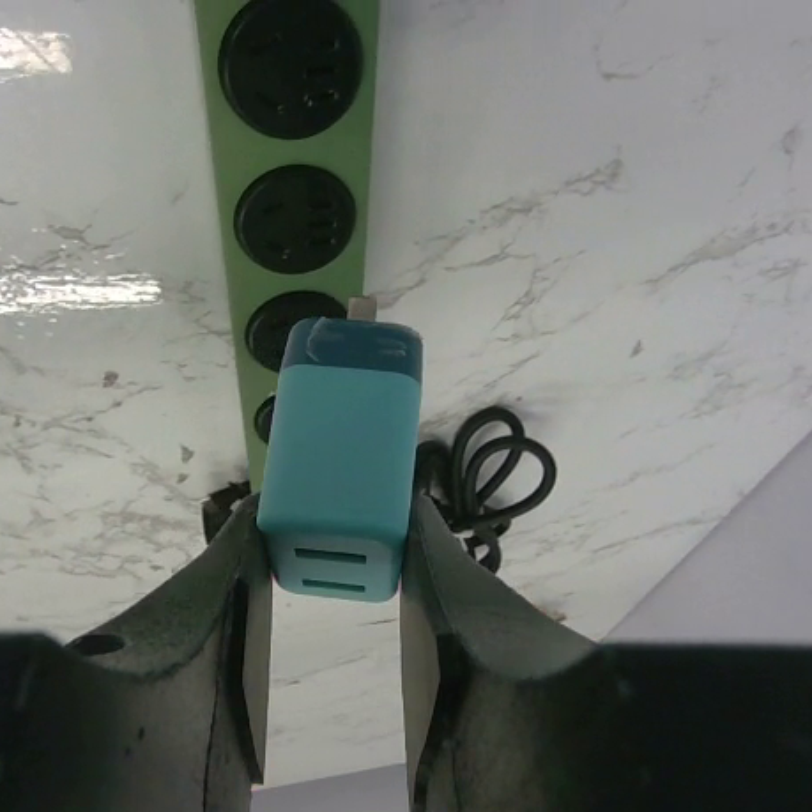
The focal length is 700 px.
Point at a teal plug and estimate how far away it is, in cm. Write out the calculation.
Position in the image: (337, 499)
Edge pixels: (271, 438), (415, 456)
Apparent size = √((415 − 271)² + (456 − 438)²) = 145 px
True size ≈ 2.5 cm
Distance = focal length × true size / apparent size = 700 × 2.5 / 145 = 12.1 cm
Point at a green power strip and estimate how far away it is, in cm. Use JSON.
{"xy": [246, 154], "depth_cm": 19.2}
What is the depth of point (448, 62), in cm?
21.4
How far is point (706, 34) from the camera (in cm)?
22.3
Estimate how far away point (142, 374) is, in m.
0.291
